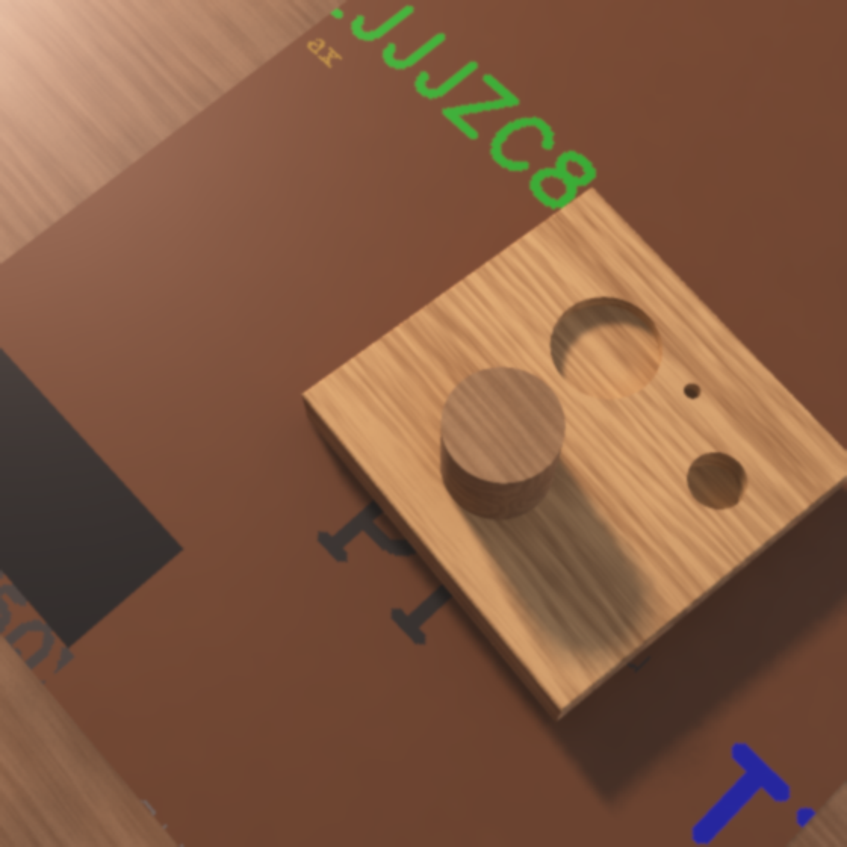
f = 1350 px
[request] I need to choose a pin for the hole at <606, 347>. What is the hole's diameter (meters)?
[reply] 0.032 metres.
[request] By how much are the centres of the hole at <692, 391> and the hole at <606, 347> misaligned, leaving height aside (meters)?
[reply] 0.027 metres.
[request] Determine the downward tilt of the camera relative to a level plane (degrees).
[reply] 69 deg.
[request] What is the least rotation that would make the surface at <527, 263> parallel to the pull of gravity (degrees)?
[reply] 90 deg.
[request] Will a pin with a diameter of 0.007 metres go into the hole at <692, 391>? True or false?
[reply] False.
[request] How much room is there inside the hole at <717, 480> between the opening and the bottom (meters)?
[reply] 0.011 metres.
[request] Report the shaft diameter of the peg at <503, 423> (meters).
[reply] 0.031 metres.
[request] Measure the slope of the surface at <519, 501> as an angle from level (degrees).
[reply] 90 deg.
